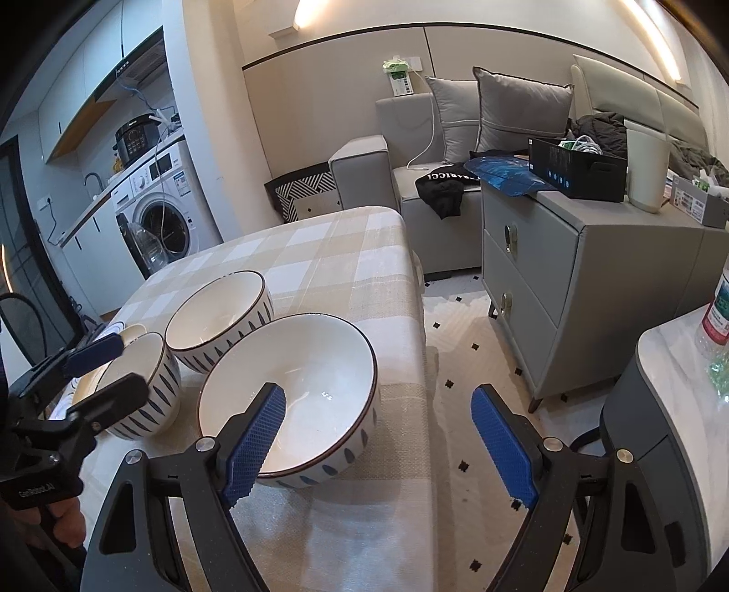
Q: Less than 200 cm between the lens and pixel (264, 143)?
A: Yes
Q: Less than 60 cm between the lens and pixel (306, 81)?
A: No
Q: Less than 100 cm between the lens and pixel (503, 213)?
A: Yes
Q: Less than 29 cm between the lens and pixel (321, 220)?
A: No
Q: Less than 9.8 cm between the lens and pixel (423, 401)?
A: No
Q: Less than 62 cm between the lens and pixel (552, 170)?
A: Yes
